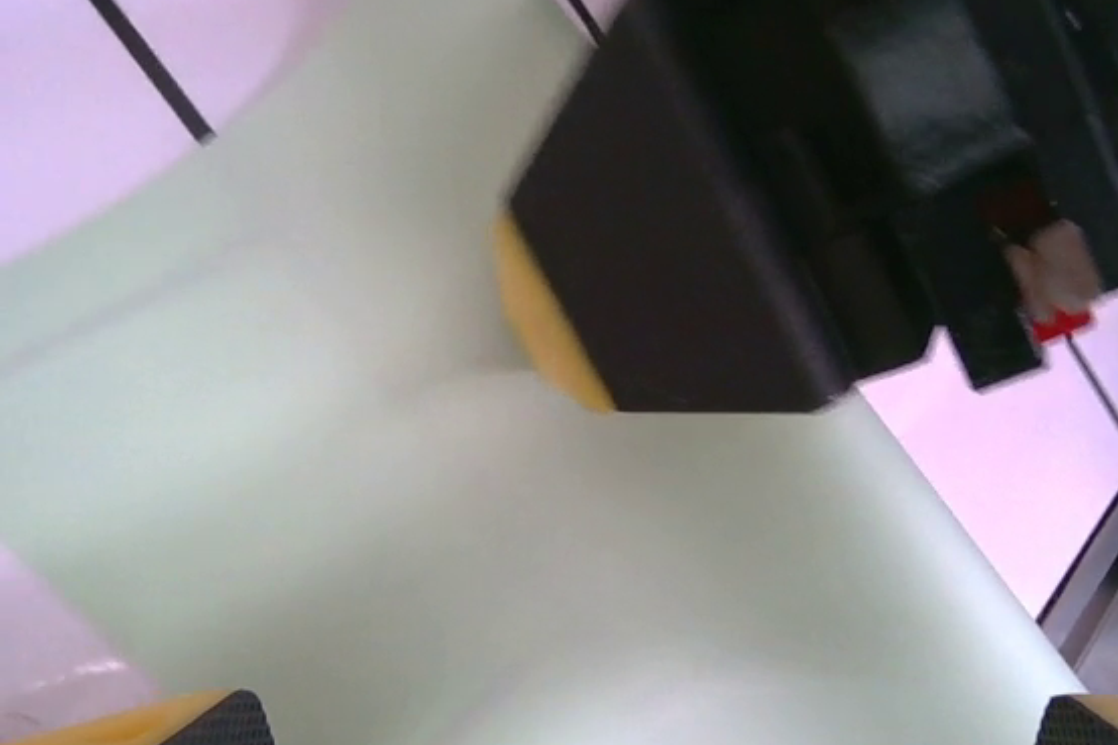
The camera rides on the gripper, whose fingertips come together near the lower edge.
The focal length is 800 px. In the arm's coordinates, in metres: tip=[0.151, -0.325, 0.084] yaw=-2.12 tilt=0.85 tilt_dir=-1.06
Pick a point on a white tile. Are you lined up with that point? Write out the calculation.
White tile: at (87, 124)
Where the gripper would land, going straight down: (466, 696)
Offset right in the picture ≈ -0.079 m
Offset up in the picture ≈ 0.104 m
Picture right, in the arm's axes = (cos(yaw), sin(yaw)) = (cos(-2.12), sin(-2.12)) = (-0.522, -0.853)
Picture up, in the arm's axes = (-sin(yaw), cos(yaw)) = (0.853, -0.522)
Move = offset right × picture right + offset up × picture up = -0.079 × (-0.522, -0.853) + 0.104 × (0.853, -0.522) = (0.130, 0.013) m
Target = tip + move = (0.151, -0.325) + (0.130, 0.013) = (0.281, -0.312) m
Length of the move = √(0.130² + 0.013²) = 0.131 m
Lined up (within 0.02 m)? 0.131 ≥ 0.02, so no
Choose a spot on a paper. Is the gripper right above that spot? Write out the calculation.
Paper: at (580, 663)
Where the gripper would land, going straight down: (466, 696)
Offset right in the picture ≈ 0.024 m
Offset up in the picture ≈ 0.007 m
Picture right, in the arm's axes = (cos(yaw), sin(yaw)) = (cos(-2.12), sin(-2.12)) = (-0.522, -0.853)
Picture up, in the arm's axes = (-sin(yaw), cos(yaw)) = (0.853, -0.522)
Move = offset right × picture right + offset up × picture up = 0.024 × (-0.522, -0.853) + 0.007 × (0.853, -0.522) = (-0.007, -0.024) m
Target = tip + move = (0.151, -0.325) + (-0.007, -0.024) = (0.144, -0.349) m
Length of the move = √((-0.007)² + (-0.024)²) = 0.025 m
Lined up (within 0.02 m)? 0.025 ≥ 0.02, so no
